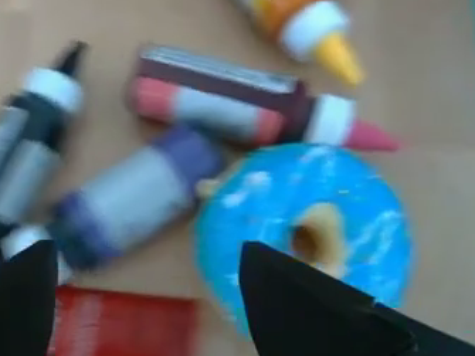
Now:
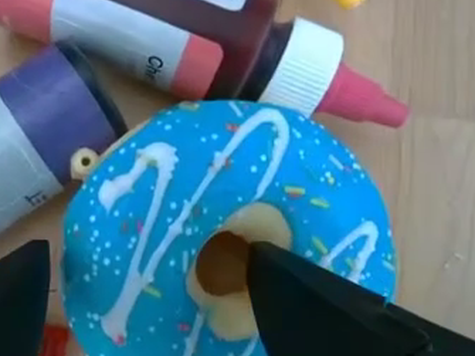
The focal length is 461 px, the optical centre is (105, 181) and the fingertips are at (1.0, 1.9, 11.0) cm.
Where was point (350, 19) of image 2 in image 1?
[356, 91]
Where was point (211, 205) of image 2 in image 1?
[293, 204]
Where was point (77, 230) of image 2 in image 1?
[211, 226]
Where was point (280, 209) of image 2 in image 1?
[335, 203]
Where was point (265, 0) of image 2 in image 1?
[302, 85]
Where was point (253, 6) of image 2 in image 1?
[298, 90]
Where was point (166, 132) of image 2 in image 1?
[259, 164]
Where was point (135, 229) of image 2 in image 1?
[247, 222]
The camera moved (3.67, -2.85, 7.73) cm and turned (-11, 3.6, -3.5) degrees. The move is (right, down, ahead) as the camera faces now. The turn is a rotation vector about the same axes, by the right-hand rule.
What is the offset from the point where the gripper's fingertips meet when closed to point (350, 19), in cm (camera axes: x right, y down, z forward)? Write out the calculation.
Match in image 1: (356, 91)
Lens distortion: small, but there's too little parallax to triangulate reliably
Depth ≈ 15.3 cm
Right of the camera ≈ 8.3 cm
Down from the camera ≈ -5.5 cm
Offset = (right, down, depth) − fingertips = (8.3, -5.5, 15.3) − (1.0, 1.9, 11.0) = (7.3, -7.4, 4.3) cm
Between the fingers? no
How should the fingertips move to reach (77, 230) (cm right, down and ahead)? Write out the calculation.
Match in image 1: (211, 226)
Lens distortion: small
With the camera's turn undone = (211, 226) rotated by (11, -3.6, 3.5) degrees = (180, 143)
Disparity in x = 180 − 77 = 103 px
Pixels from centre = 180 − 105 = 75 px
Depth = (focal length × move right − pixels from centre × move ahead) ÷ disparity = (461 × 3.67 − 75 × 7.73) ÷ 103 = (1691.87 − 579.75) ÷ 103 = 1112.12 ÷ 103 = 10.8 cm
Right of the camera = (x − centre x) × depth ÷ focal length = (77 − 105) × 10.8 ÷ 461 = -0.7 cm
Down from the camera = (y − centre y) × depth ÷ focal length = (230 − 181) × 10.8 ÷ 461 = 1.1 cm
Offset = (right, down, depth) − fingertips = (-0.7, 1.1, 10.8) − (1.0, 1.9, 11.0) = (-1.7, -0.8, -0.2) cm
Between the fingers? yes
